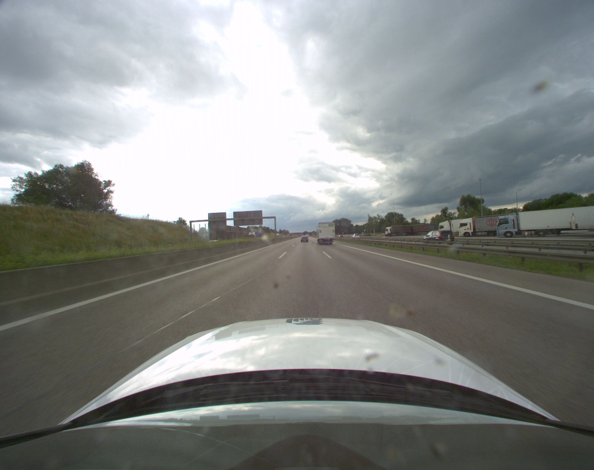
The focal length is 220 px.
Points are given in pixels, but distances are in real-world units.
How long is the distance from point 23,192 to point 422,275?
101m

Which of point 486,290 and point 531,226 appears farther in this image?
point 531,226

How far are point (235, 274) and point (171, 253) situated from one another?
3747 mm

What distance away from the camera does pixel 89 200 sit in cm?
6916

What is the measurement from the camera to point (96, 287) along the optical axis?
642 cm

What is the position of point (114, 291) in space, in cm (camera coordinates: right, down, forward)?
(-558, 170, 666)

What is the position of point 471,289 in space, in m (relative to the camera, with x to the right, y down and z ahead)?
(4.45, 1.44, 5.81)

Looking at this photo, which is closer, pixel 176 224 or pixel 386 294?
pixel 386 294

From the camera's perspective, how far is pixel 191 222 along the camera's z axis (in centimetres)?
6614

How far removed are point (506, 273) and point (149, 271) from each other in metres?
13.3

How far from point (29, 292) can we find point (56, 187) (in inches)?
3758

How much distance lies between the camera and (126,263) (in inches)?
303

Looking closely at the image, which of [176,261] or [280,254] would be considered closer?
[176,261]

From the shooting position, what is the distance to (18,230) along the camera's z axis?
30.3 metres

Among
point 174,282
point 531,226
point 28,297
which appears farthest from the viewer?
point 531,226

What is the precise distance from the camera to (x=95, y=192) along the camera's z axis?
73.1 meters

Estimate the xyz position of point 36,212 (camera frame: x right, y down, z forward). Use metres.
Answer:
(-43.31, -3.38, 36.35)

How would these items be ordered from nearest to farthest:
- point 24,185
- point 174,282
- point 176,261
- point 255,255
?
1. point 174,282
2. point 176,261
3. point 255,255
4. point 24,185

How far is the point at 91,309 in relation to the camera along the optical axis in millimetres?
4897

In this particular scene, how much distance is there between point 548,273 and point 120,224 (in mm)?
64888

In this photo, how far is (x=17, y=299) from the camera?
15.4 feet

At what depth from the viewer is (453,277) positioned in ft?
24.7

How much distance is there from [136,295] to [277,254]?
12.6m
